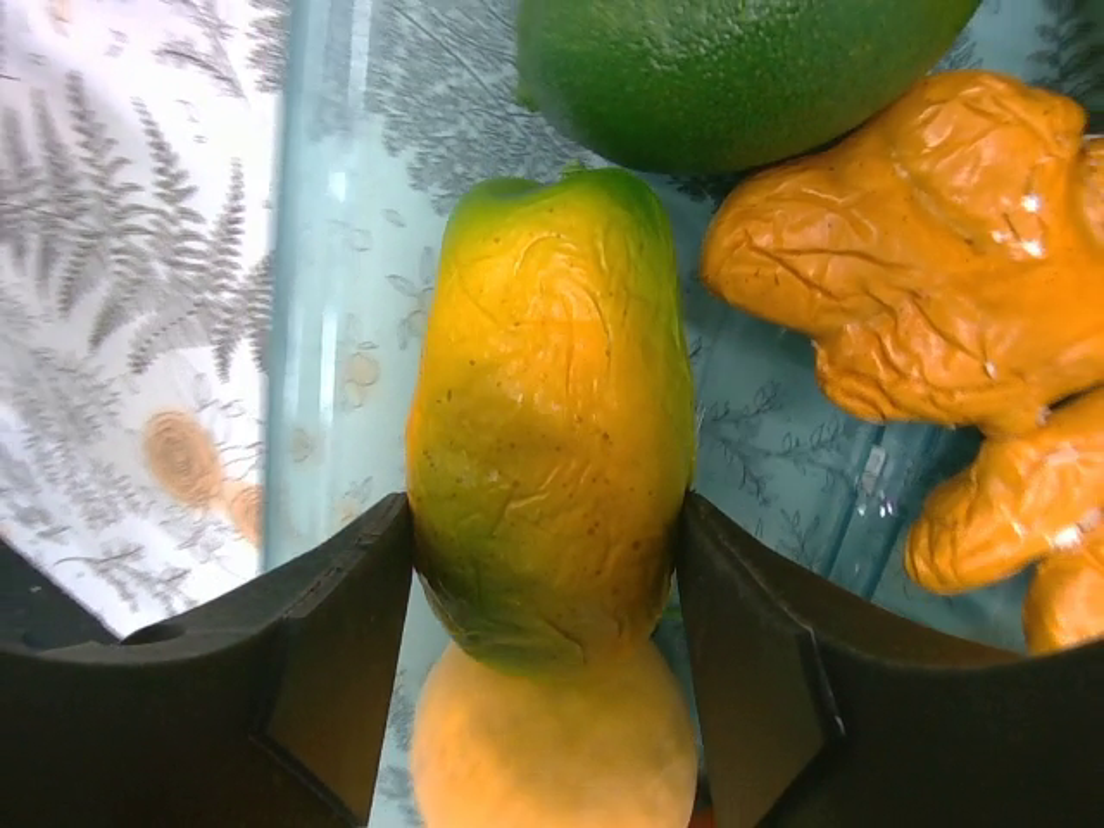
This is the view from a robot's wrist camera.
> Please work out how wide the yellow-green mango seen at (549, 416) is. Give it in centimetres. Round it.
The yellow-green mango seen at (549, 416): about 6 cm.
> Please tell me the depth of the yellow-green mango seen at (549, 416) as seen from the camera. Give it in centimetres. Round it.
12 cm from the camera.
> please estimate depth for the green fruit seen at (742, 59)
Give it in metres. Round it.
Somewhere near 0.11 m.
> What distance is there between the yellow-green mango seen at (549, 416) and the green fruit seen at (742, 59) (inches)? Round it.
About 3 in, straight-line.
